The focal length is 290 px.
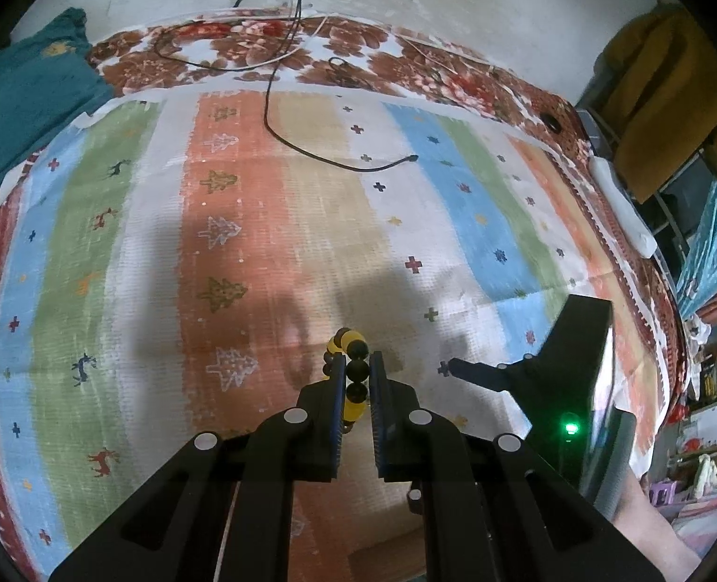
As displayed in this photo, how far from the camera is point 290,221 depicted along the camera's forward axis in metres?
0.280

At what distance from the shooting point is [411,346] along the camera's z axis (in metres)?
0.262

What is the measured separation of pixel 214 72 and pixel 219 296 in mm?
436

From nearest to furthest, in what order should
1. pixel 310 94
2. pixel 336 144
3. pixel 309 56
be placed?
pixel 336 144 < pixel 310 94 < pixel 309 56

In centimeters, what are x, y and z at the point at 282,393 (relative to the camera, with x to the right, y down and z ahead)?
(-5.9, 8.0, 21.1)

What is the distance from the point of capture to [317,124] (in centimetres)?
35.6

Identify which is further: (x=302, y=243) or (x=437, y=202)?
(x=437, y=202)

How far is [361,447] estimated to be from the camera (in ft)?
0.689

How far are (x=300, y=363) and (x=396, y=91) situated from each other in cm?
53.9

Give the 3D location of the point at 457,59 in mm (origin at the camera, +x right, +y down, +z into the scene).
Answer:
(286, -665, 595)

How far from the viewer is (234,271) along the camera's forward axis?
0.239 metres

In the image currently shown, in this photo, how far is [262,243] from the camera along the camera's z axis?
0.853 feet

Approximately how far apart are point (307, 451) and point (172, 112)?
0.450 m

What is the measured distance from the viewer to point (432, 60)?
55.9cm

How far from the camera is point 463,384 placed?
0.860 feet

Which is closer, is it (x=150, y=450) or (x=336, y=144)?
(x=150, y=450)

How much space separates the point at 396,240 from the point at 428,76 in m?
0.538

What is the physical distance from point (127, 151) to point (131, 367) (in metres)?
0.274

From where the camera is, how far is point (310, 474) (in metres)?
0.063

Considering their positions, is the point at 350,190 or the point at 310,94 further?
the point at 310,94

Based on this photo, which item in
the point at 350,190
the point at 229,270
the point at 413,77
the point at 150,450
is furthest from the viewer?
the point at 413,77

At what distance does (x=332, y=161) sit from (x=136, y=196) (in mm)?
237

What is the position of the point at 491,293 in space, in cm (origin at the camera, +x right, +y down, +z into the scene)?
(15.7, 0.3, 31.6)
